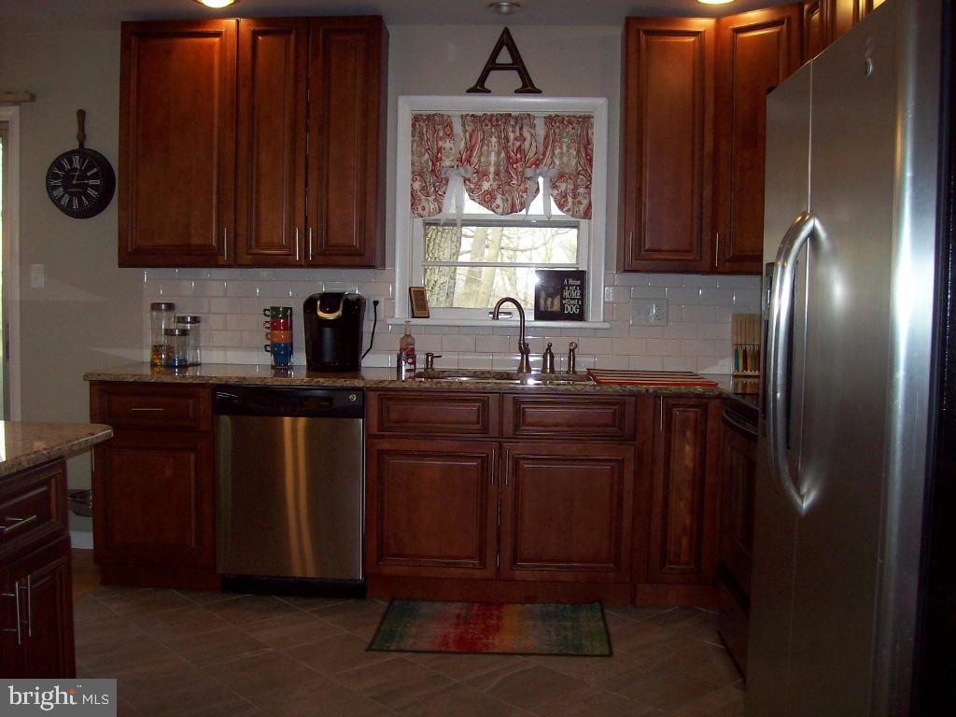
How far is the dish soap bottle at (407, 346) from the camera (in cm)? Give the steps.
Edge pixels: (407, 320), (406, 378)
Real span ≈ 23.6 cm
Span in the image = √((407 − 406)² + (378 − 320)²) = 58 px
Focal length ≈ 990 px
Depth = focal length × real span / span in the image = 990 × 23.6 / 58 = 402.8 cm
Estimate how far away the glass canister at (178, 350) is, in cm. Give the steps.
Edge pixels: (177, 327), (177, 368)
Real span ≈ 17.9 cm
Span in the image = 368 − 327 = 41 px
Depth = focal length × real span / span in the image = 990 × 17.9 / 41 = 432.2 cm
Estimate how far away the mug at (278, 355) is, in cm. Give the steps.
Edge pixels: (264, 350), (293, 350)
Real span ≈ 13.2 cm
Span in the image = 293 − 264 = 29 px
Depth = focal length × real span / span in the image = 990 × 13.2 / 29 = 450.6 cm
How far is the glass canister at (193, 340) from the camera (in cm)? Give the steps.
Edge pixels: (189, 314), (189, 365)
Real span ≈ 22.7 cm
Span in the image = 365 − 314 = 51 px
Depth = focal length × real span / span in the image = 990 × 22.7 / 51 = 440.6 cm
